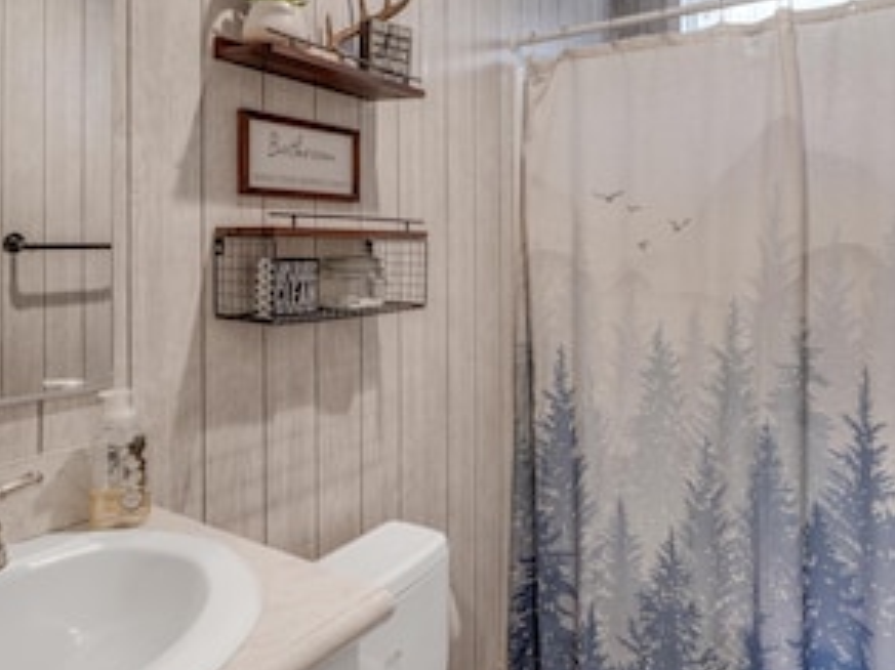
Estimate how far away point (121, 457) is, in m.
1.090
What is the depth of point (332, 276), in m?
1.360
